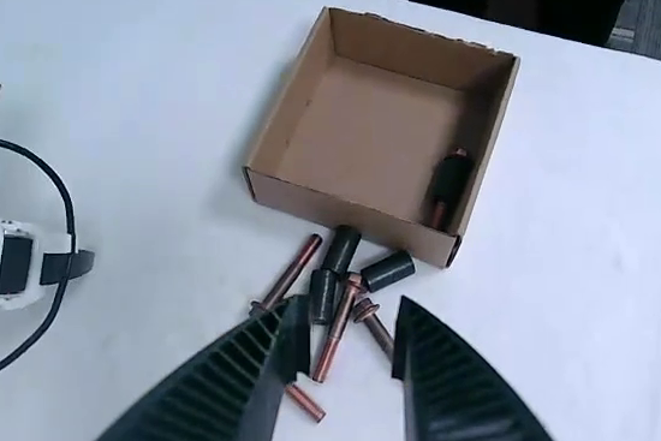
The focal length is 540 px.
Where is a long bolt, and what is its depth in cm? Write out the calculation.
Position in the image: (353, 284)
Edges: (320, 382), (358, 274)
Size in pixels = sqrt((358 - 320)^2 + (382 - 274)^2) = 114 px
Physical size ≈ 7.4 cm
Distance = focal length * physical size / size in pixels = 540 * 7.4 / 114 = 35.1 cm
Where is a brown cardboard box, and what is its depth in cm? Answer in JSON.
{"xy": [381, 96], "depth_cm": 43.0}
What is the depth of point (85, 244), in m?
0.39
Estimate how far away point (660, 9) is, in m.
1.23
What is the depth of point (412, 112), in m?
0.42
